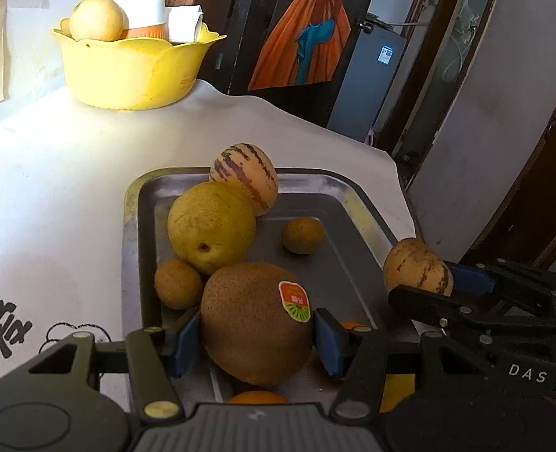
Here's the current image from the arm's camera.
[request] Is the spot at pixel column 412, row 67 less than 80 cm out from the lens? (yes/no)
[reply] no
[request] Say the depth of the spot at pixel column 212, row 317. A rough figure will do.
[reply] about 13 cm
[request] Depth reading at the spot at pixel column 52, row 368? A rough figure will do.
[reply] about 7 cm
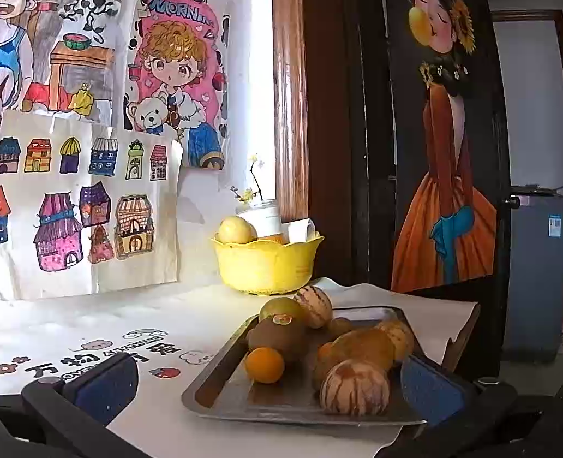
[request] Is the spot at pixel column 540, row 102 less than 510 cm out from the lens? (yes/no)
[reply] yes
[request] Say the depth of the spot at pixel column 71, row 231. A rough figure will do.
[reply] about 55 cm
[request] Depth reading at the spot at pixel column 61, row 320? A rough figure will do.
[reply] about 53 cm
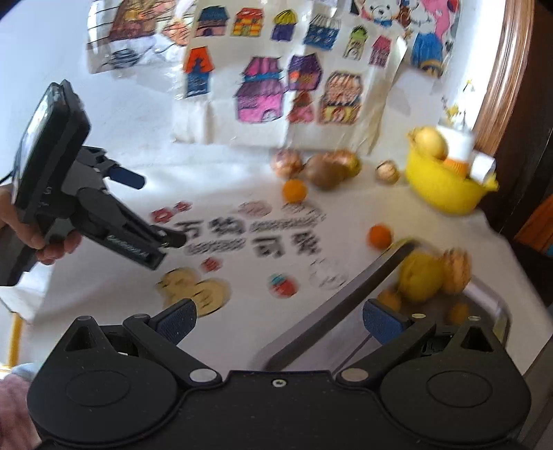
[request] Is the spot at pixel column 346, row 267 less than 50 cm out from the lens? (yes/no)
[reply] yes
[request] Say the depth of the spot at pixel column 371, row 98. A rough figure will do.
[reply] about 40 cm
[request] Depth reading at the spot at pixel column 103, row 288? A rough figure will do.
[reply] about 22 cm
